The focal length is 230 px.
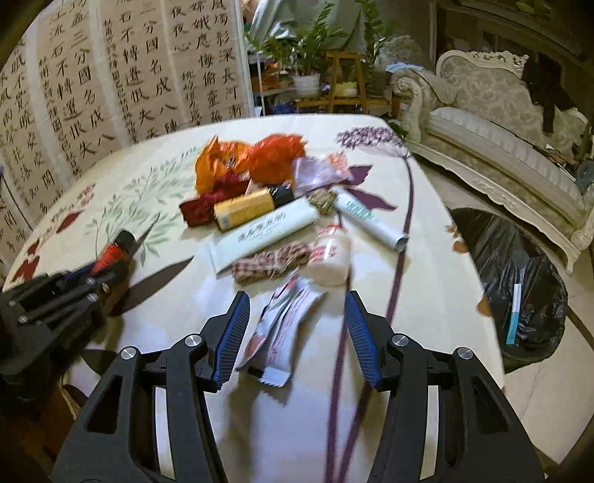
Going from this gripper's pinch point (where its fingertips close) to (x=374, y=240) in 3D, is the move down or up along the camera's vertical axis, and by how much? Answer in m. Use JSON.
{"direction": "up", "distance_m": 0.036}

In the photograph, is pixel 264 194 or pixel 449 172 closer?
pixel 264 194

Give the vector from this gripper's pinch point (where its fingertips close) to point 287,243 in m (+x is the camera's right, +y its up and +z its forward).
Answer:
(-0.009, 0.034, 0.048)

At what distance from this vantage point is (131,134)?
2.302 ft

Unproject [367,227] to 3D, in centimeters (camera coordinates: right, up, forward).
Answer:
(5.4, 1.0, 17.2)

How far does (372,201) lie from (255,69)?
132.8 centimetres

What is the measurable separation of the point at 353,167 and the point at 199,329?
0.229 metres

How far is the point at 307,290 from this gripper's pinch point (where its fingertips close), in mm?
12

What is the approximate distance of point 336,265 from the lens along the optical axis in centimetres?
13.5

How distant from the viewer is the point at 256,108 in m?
1.036

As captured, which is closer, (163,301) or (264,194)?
(163,301)

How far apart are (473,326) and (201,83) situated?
1.136m

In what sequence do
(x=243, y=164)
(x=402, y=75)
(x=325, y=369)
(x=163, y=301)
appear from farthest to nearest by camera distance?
(x=402, y=75), (x=243, y=164), (x=163, y=301), (x=325, y=369)

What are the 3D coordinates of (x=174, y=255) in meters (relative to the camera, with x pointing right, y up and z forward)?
(-0.106, -0.013, 0.178)

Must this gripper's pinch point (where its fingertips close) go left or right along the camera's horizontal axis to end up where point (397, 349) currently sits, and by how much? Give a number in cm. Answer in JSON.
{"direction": "right", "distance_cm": 3.4}

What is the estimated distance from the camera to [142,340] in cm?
12.2

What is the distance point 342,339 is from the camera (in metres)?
0.122

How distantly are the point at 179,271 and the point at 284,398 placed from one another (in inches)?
4.85

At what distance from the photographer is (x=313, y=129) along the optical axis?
352mm

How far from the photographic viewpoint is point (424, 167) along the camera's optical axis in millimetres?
1441

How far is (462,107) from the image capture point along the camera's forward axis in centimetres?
129.2

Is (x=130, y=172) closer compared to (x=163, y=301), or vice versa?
(x=163, y=301)

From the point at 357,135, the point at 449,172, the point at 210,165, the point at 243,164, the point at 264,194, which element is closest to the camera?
the point at 264,194

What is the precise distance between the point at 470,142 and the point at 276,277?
149.3 centimetres

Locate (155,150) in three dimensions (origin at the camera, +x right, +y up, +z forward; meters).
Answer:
(-0.299, 0.188, 0.388)

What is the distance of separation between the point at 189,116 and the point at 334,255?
1.028 meters

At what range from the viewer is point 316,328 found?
12.9 centimetres
